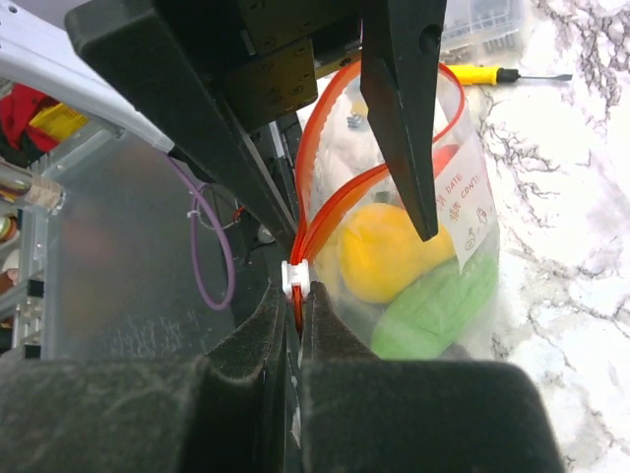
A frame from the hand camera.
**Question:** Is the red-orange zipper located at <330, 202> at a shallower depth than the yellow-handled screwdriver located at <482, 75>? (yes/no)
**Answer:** Yes.

